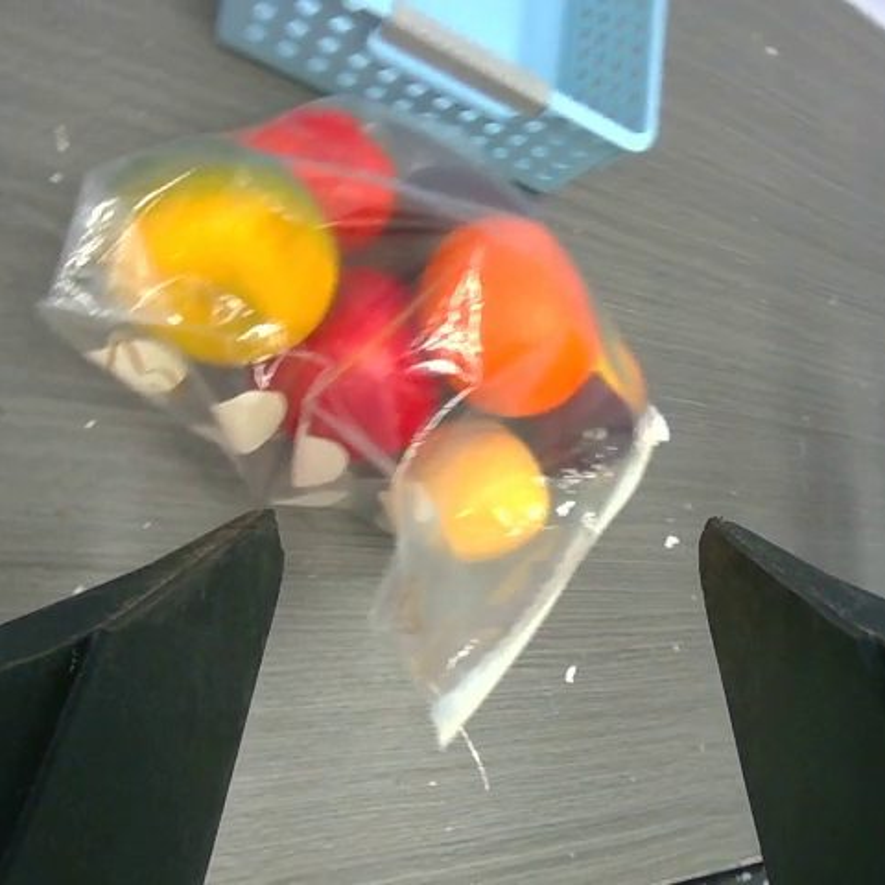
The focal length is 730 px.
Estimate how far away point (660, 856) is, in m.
0.401
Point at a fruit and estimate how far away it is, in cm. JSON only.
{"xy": [509, 321], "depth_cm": 24.8}
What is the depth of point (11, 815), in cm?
6.7
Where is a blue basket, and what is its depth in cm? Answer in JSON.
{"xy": [555, 96], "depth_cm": 32.7}
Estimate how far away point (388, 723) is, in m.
0.329
